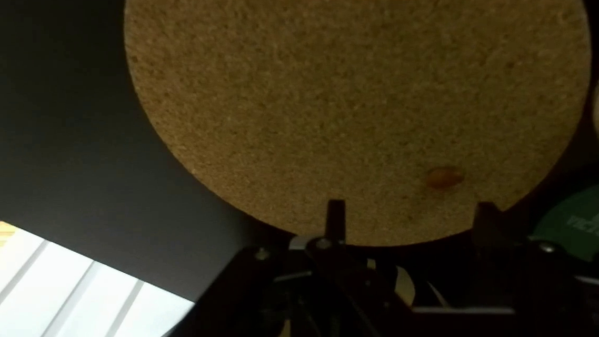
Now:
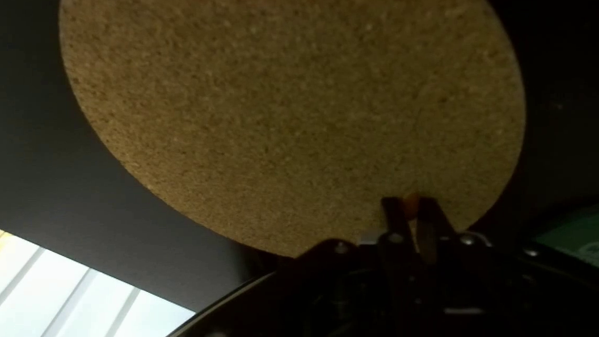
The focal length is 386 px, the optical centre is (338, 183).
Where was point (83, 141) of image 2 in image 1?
[128, 126]
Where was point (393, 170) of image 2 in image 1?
[450, 143]
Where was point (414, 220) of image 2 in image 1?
[465, 197]
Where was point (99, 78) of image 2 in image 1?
[159, 55]
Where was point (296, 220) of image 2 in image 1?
hidden
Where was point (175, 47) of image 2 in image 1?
[243, 19]
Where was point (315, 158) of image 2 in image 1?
[370, 133]
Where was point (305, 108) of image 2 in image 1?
[367, 80]
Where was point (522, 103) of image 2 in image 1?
[590, 66]
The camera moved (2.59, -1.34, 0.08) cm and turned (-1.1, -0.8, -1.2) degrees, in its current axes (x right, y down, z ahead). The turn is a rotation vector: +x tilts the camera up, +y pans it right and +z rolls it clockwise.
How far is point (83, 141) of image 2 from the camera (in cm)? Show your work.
Match in image 1: (128, 126)
Lens distortion: small
Corrected for the turn = (128, 126) rotated by (1.1, 0.8, 1.2) degrees = (136, 115)
Disparity in x = 136 − 83 = 53 px
Pixels from centre = 136 − 338 = -202 px
Depth = (focal length × move right − pixels from centre × move ahead) ÷ disparity = (386 × 2.59 − (-202) × 0.08) ÷ 53 = (999.74 − (-16.16)) ÷ 53 = 1015.9 ÷ 53 = 19.2 cm
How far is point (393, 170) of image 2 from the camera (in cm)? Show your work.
Match in image 1: (450, 143)
Lens distortion: small
Corrected for the turn = (450, 143) rotated by (1.1, 0.8, 1.2) degrees = (457, 138)
Disparity in x = 457 − 393 = 64 px
Pixels from centre = 457 − 338 = 119 px
Depth = (focal length × move right − pixels from centre × move ahead) ÷ disparity = (386 × 2.59 − 119 × 0.08) ÷ 64 = (999.74 − 9.52) ÷ 64 = 990.22 ÷ 64 = 15.5 cm
